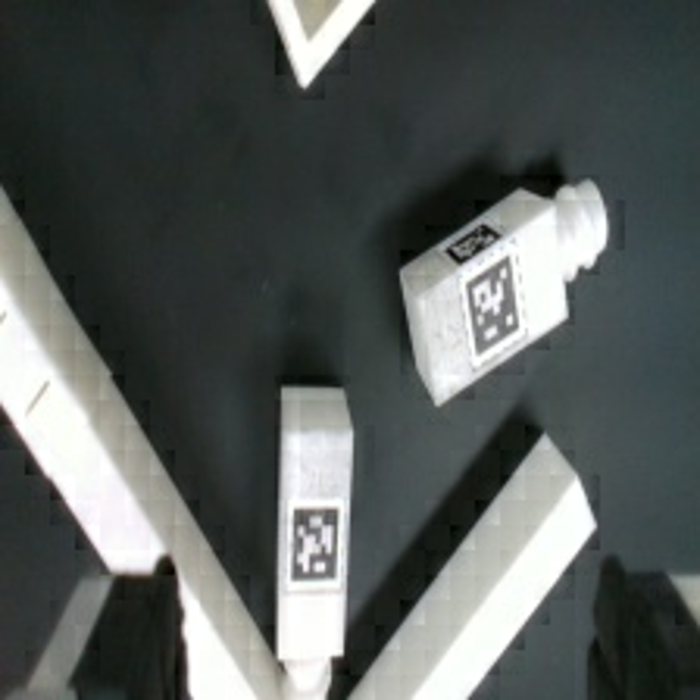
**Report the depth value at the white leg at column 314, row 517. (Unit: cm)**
Approximately 21.3 cm.

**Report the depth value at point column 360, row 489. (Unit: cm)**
Approximately 24.7 cm.

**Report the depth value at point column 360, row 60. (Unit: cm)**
Approximately 21.3 cm.

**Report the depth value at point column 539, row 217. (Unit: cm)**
Approximately 20.8 cm.

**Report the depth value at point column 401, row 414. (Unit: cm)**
Approximately 24.4 cm.

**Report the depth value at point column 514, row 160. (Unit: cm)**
Approximately 23.2 cm.

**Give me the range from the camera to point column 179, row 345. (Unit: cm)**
Approximately 22.0 cm.

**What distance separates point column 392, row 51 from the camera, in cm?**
Approximately 21.5 cm.

